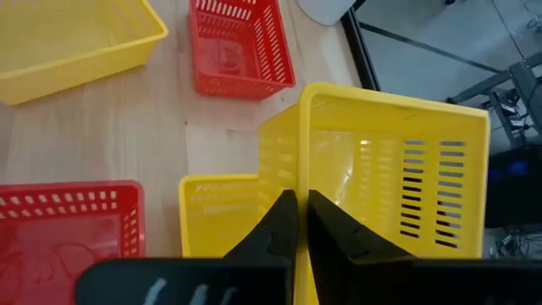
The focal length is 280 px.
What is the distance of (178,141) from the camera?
11.13 inches

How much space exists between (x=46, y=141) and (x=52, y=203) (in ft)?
0.22

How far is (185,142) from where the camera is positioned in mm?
285

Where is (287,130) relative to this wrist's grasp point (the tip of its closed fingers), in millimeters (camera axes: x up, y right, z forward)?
(28, -5, 5)

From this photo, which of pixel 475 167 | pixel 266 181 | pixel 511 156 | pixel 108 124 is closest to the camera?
pixel 266 181

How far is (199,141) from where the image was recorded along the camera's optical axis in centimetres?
29.4

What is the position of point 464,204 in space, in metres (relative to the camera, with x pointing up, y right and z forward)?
(-0.033, 0.125, 0.180)

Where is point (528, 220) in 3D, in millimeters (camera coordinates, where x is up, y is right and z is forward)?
(-378, 1455, 1570)

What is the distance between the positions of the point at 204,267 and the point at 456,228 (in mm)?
198

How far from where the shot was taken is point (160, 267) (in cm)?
3.6

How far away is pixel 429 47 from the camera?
242.1 cm

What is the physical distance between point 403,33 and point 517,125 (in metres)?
1.10

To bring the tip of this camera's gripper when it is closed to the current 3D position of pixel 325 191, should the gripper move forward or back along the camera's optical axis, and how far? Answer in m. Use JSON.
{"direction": "forward", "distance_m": 0.081}

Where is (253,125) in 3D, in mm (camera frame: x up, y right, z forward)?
(34, -24, 333)

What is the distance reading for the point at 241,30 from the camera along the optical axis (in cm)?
37.6

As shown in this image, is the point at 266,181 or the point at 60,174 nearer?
the point at 266,181

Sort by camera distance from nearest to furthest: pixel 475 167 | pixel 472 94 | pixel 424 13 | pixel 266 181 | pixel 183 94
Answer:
pixel 266 181 < pixel 475 167 < pixel 183 94 < pixel 472 94 < pixel 424 13

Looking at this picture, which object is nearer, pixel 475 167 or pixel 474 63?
pixel 475 167

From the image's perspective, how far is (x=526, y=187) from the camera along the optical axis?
1.62m

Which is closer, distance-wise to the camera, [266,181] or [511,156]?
[266,181]

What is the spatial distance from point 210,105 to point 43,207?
0.582ft

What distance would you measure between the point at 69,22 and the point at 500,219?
2.20 metres

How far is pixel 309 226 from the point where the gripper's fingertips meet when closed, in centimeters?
1.9

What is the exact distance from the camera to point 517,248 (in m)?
1.81

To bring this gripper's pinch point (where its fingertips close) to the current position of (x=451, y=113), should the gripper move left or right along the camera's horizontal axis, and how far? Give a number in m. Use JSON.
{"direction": "right", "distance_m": 0.086}

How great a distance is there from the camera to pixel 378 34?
208.4 cm

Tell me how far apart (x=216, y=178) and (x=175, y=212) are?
0.209 ft
